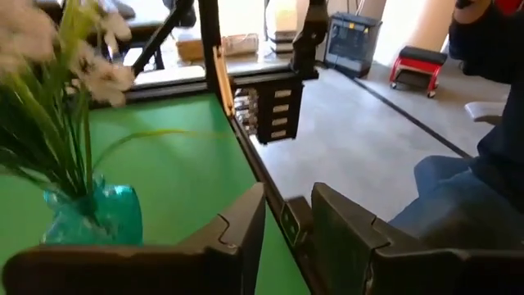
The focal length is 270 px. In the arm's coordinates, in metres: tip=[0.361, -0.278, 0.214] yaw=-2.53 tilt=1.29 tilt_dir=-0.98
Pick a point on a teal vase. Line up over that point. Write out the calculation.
Teal vase: pixel (91, 216)
Going straight down, the gripper lands: below the image
Error right in the image ~ -0.155 m
Error up in the image ~ 0.072 m
Image right, in the arm's axes = (cos(yaw), sin(yaw)) = (cos(-2.53), sin(-2.53)) = (-0.819, -0.574)
Image up, in the arm's axes = (-sin(yaw), cos(yaw)) = (0.574, -0.819)
Move = error right * image right + error up * image up = -0.155 * (-0.819, -0.574) + 0.072 * (0.574, -0.819) = (0.168, 0.030) m
Target = tip + move = (0.361, -0.278) + (0.168, 0.030) = (0.529, -0.248) m
Length of the move = sqrt(0.168**2 + 0.030**2) = 0.171 m
Lined up before the move (within 0.02 m)? 0.171 >= 0.02, so no
